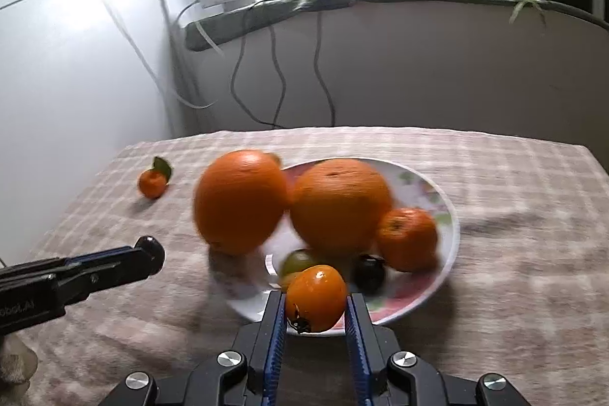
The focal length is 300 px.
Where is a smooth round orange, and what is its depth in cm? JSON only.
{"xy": [240, 201], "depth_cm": 18.0}
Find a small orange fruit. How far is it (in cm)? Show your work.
Location: (407, 236)
Edge pixels: (407, 207), (407, 271)
Apparent size = 271 - 207 = 64 px
Real size ~ 3.8 cm
Distance from the camera = focal length * real size / apparent size = 300 * 3.8 / 64 = 17.8 cm
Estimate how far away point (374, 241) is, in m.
0.19
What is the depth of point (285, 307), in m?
0.11
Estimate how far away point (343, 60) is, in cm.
58.0
